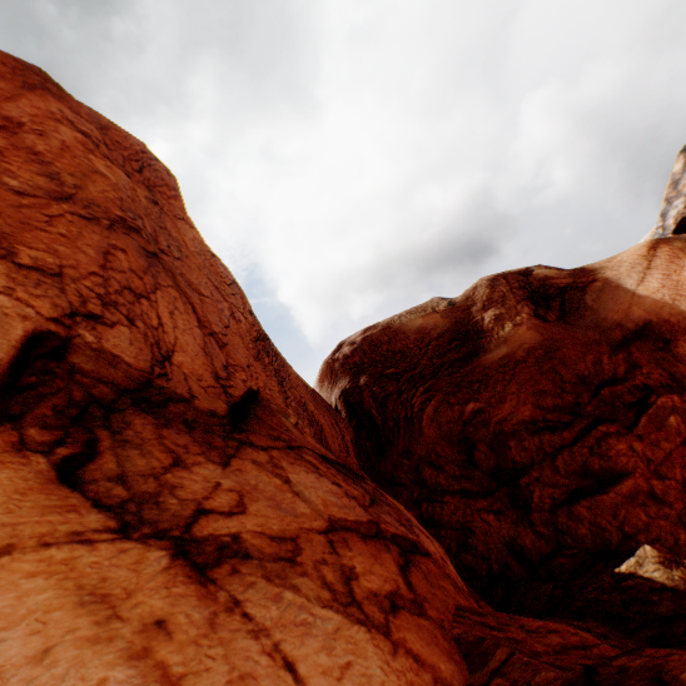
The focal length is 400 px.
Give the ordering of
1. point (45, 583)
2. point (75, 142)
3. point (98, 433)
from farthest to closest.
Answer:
point (75, 142)
point (98, 433)
point (45, 583)

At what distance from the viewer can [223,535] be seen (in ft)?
11.1

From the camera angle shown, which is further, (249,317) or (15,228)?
(249,317)

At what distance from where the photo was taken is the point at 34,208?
5678 millimetres

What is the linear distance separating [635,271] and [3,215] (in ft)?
52.9

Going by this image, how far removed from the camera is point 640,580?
841 centimetres

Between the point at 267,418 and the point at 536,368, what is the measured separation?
960 cm

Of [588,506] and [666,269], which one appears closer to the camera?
[588,506]

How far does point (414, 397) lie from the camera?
1448 cm

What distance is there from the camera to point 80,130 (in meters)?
8.08

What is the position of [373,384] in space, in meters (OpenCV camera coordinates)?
(1.16, 1.67, 15.58)

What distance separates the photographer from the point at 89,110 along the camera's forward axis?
30.7ft

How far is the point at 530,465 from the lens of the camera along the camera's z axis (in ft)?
38.6

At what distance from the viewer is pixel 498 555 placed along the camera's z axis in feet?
39.8

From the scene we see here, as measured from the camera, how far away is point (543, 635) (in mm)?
3655

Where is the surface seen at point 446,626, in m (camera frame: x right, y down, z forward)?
(0.99, 2.73, 3.78)

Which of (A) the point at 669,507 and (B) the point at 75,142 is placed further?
(A) the point at 669,507

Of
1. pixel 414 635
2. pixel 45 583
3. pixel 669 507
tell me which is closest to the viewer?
pixel 45 583

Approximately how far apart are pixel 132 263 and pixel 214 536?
507 centimetres

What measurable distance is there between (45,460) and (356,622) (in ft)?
9.79

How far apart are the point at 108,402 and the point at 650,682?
5229 mm

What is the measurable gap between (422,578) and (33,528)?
12.3ft

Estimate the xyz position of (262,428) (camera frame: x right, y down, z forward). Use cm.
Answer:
(-132, 140, 638)
